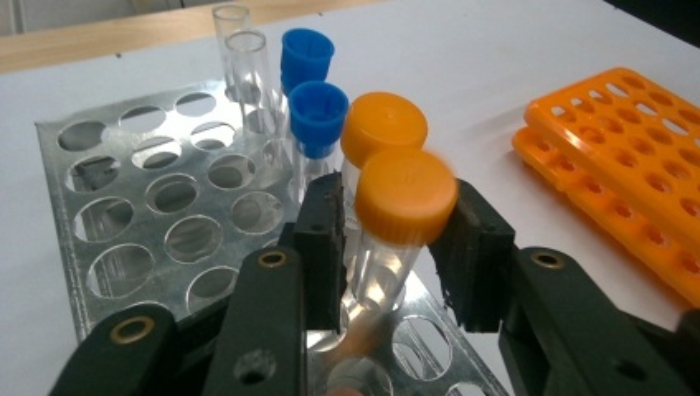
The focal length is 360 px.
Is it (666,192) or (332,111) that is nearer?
(332,111)

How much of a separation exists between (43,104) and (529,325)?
329mm

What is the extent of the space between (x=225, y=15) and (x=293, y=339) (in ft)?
0.468

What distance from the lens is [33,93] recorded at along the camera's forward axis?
26.2 centimetres

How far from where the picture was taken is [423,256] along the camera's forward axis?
0.213 metres

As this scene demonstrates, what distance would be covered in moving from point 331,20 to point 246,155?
28.5 centimetres

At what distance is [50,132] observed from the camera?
0.147 m

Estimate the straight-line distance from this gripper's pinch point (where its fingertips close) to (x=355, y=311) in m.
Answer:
0.031

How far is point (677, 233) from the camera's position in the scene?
19.2cm

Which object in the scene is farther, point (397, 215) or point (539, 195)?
point (539, 195)

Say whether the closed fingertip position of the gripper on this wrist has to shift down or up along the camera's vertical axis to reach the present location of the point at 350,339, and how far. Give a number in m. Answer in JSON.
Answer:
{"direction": "down", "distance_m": 0.037}

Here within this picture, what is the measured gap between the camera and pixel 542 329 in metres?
0.058

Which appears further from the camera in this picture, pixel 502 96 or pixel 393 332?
pixel 502 96

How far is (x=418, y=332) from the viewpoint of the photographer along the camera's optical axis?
0.371 feet

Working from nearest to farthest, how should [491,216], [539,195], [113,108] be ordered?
1. [491,216]
2. [113,108]
3. [539,195]

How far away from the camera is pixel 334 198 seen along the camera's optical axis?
3.60 inches

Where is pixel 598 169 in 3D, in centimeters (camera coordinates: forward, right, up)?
(21.5, 15.2, 1.7)

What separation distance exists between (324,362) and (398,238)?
59 mm

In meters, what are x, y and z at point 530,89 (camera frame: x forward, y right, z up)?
(0.338, 0.174, 0.102)

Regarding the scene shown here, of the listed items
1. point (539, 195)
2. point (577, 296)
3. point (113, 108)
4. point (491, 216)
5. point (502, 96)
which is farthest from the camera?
point (502, 96)

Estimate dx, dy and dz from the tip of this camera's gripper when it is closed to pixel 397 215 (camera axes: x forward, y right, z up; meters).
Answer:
(-0.050, -0.002, 0.003)

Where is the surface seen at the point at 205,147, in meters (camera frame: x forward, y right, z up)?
(0.151, -0.060, 0.021)

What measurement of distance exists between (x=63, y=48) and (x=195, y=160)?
0.991ft

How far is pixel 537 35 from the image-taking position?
0.410 meters

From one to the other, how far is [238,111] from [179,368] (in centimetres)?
12.8

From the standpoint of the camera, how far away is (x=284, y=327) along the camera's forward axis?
0.055 meters

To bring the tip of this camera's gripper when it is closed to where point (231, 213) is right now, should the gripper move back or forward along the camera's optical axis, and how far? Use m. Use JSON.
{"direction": "forward", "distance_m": 0.021}
